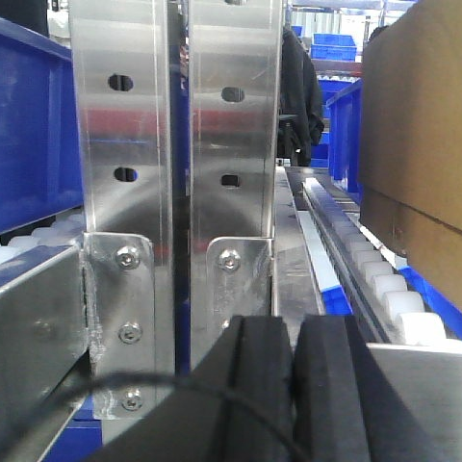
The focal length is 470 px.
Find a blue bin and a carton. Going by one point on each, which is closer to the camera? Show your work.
Blue bin: at (27, 124), depth ≈ 46.1 cm
Carton: at (450, 124), depth ≈ 29.4 cm
Depths: 29.4 < 46.1
Answer: carton
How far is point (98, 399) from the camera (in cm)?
32.3
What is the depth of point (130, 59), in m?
0.249
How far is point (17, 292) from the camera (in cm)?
23.6
